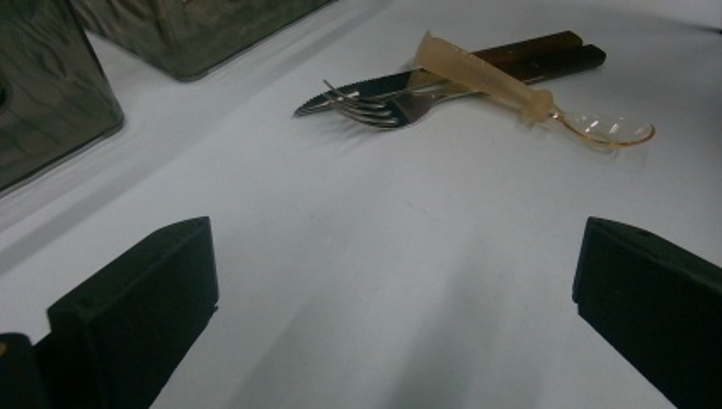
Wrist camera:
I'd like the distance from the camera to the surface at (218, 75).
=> 8.0 inches
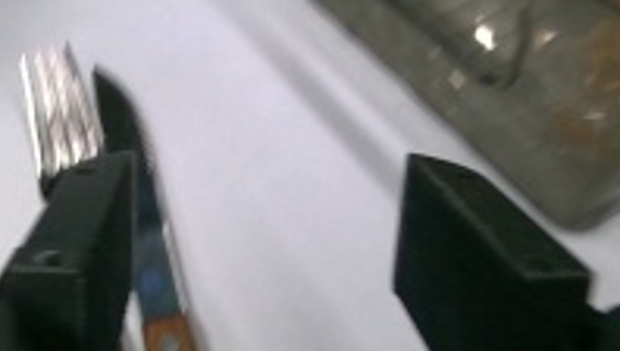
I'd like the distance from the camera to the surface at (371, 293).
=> 7.7 inches
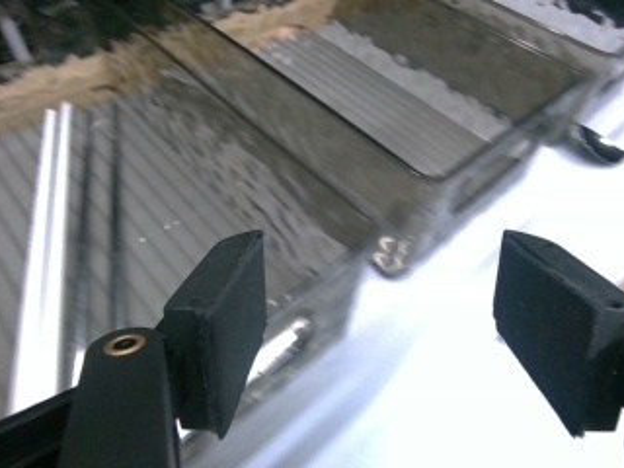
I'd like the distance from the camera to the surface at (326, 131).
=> 7.9 inches
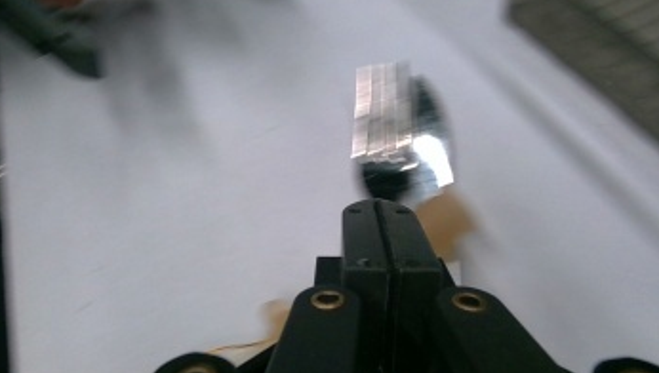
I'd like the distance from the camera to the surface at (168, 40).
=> 10.0 inches
